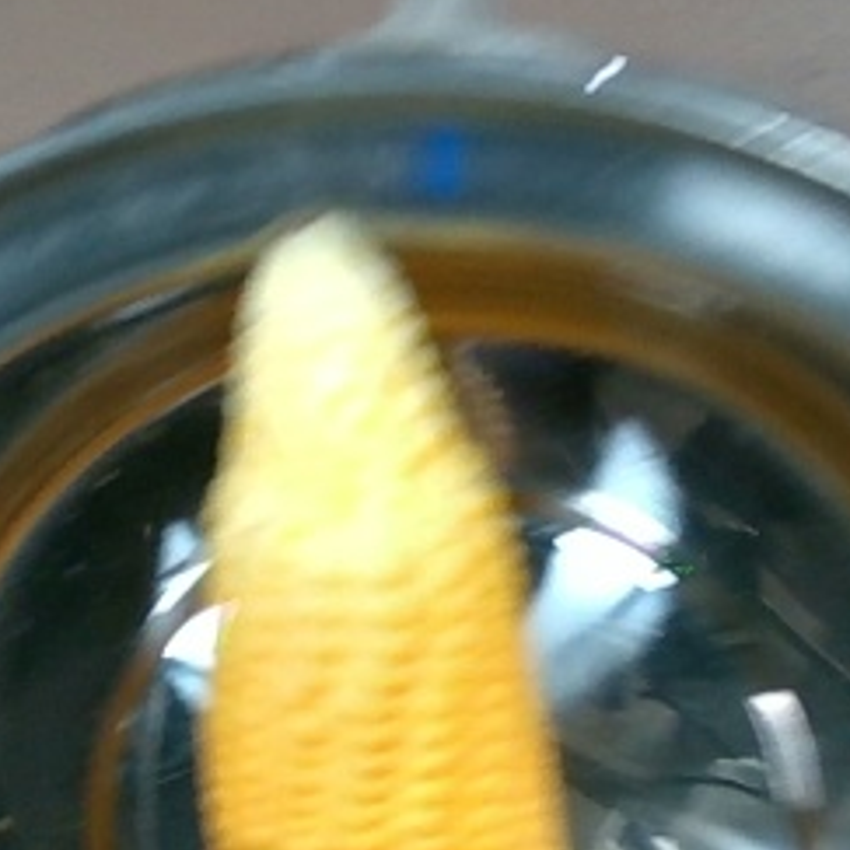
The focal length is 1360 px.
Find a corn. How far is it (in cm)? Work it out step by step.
Pixel: (386, 830)
Endpoints: (203, 787), (550, 743)
Size in pixels = √((550 − 203)² + (787 − 743)²) = 350 px
Physical size ≈ 4.8 cm
Depth = focal length × physical size ÷ size in pixels = 1360 × 4.8 ÷ 350 = 18.7 cm
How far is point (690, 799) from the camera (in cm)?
22.7
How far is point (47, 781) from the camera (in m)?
0.22
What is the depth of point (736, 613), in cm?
22.3
